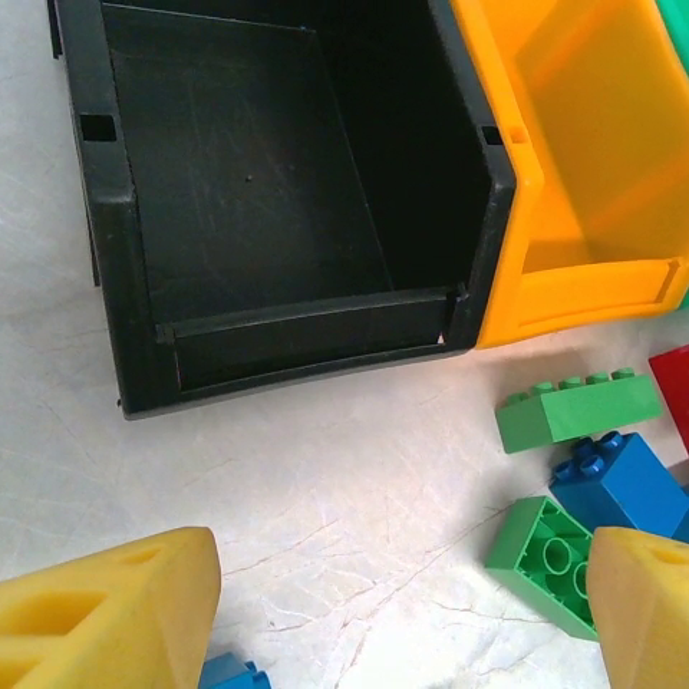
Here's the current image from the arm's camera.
Along the gripper's pointing direction, how far is the fingertip plane from the long green brick near 577,405?
The long green brick near 577,405: 12.2 centimetres.

Looking at the gripper, is the blue brick near 623,481 off to its left or its right?
For the blue brick near 623,481, it's right.

Which way, and how far, should the hand shift sideways to be centered on the long green brick near 577,405?
Just about 7.0 centimetres to the right.

